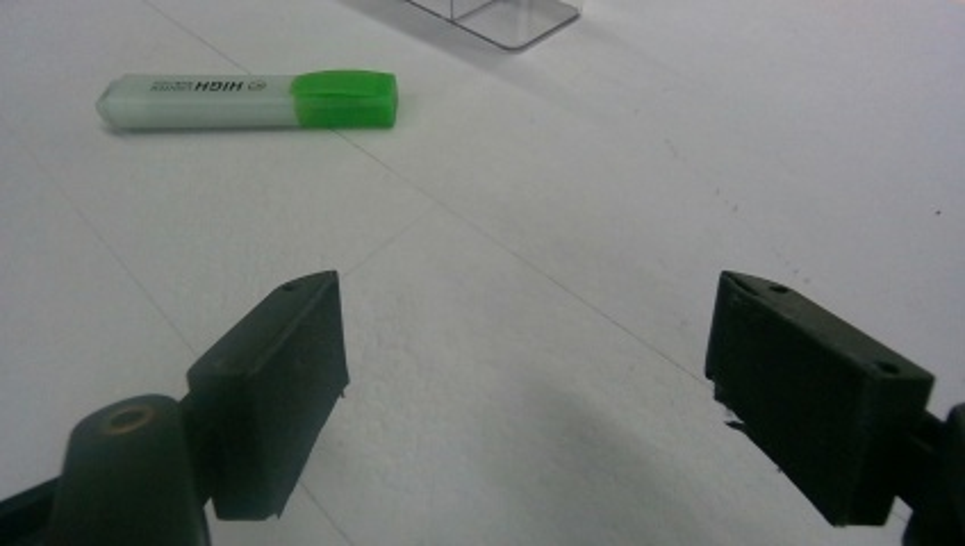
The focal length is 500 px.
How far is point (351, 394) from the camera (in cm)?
14.1
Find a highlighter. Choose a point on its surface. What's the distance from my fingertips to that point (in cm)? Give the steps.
Where the fingertips would meet: at (520, 301), depth ≈ 11.2 cm
Highlighter: at (246, 103), depth ≈ 20.0 cm
Forward = object depth − fingertip depth = 20.0 − 11.2 = 8.8 cm
Right of the fingertips ≈ -10.4 cm
Down from the fingertips ≈ -7.5 cm
Total distance = √(forward² + right² + down²) = √(8.8² + (-10.4)² + (-7.5)²) = 15.6 cm
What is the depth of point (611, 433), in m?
0.135
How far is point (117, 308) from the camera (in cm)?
15.7
